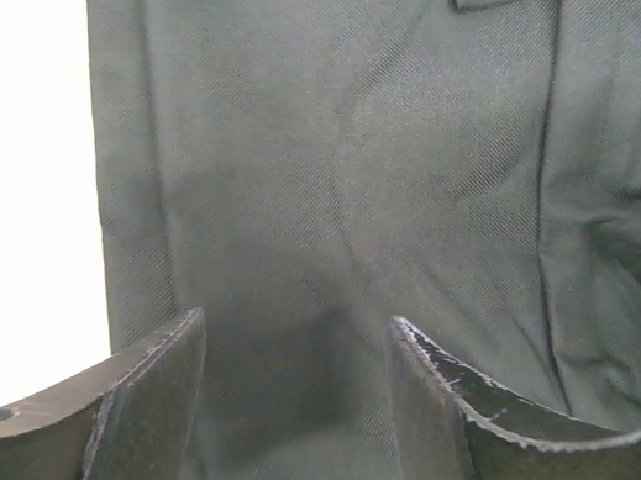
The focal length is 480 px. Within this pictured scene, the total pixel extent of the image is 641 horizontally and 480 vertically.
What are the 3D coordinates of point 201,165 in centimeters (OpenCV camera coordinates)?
(-4.3, -2.7, 17.6)

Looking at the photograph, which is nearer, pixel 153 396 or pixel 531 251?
pixel 153 396

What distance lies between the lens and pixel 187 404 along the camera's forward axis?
0.127 meters

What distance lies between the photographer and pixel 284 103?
17.8 cm

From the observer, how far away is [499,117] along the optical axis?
174mm

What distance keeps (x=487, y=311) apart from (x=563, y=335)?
28mm

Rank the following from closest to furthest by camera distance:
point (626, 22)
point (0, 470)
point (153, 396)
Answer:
point (0, 470) → point (153, 396) → point (626, 22)

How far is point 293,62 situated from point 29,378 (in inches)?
6.51

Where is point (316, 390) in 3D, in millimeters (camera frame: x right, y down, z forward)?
(-1, 60, 190)

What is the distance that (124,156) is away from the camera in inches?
7.00

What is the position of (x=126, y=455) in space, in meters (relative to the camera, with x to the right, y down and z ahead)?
(-0.037, 0.041, 0.090)

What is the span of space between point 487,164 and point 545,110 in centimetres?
2.9

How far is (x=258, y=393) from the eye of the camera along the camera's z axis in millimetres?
189

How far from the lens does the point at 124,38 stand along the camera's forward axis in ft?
0.582

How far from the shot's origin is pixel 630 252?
16.5cm

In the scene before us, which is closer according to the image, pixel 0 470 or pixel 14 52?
pixel 0 470

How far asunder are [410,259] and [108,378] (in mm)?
118

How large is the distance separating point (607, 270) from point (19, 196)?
227 mm

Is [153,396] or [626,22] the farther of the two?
[626,22]

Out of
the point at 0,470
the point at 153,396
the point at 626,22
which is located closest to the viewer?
the point at 0,470

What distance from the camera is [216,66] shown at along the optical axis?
0.578 ft

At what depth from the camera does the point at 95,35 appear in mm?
177

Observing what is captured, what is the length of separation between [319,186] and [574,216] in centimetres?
9.6
